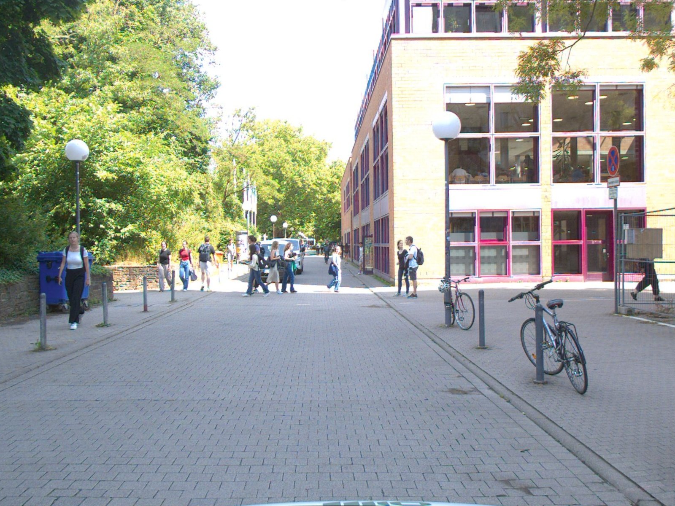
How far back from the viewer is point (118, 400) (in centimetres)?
697

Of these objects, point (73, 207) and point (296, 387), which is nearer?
point (296, 387)

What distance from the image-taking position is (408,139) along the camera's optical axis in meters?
26.2

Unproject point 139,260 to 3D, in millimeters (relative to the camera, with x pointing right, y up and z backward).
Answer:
(-7228, -260, -24883)

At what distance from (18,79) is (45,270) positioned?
4317mm

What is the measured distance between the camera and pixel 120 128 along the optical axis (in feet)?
89.4

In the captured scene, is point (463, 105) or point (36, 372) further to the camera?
point (463, 105)

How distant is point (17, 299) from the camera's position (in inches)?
584

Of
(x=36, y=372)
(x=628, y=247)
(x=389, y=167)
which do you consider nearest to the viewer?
(x=36, y=372)

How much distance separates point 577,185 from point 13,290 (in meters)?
20.2

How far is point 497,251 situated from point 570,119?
11429 mm

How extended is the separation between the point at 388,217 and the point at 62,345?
2023 cm

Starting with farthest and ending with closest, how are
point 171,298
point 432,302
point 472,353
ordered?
point 171,298
point 432,302
point 472,353

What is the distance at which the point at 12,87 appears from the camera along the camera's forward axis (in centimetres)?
1304

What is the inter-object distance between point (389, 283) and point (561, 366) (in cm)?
1984

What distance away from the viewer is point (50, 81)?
14436 millimetres

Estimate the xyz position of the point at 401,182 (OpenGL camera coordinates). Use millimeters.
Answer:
(2481, 2595, -26213)

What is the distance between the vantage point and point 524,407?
261 inches

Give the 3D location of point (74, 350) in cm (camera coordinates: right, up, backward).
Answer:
(-390, -138, -1013)

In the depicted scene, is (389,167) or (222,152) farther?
(222,152)

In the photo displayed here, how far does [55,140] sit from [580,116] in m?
24.0

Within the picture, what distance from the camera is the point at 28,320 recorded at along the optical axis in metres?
14.2

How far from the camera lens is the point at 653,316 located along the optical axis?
13.1 meters
